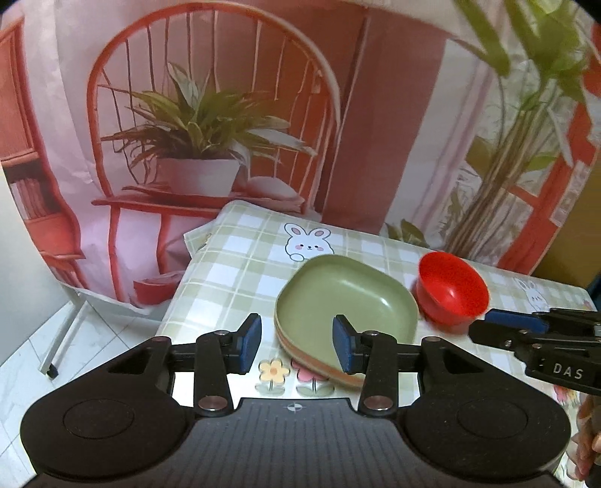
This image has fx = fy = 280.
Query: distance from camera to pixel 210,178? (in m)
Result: about 0.465 m
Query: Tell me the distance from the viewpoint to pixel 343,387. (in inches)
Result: about 10.5 in
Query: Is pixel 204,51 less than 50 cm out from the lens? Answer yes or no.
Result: yes
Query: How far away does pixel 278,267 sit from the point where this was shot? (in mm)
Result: about 383 mm
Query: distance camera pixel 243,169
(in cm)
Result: about 45.0 cm
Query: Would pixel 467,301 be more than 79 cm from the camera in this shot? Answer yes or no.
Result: no
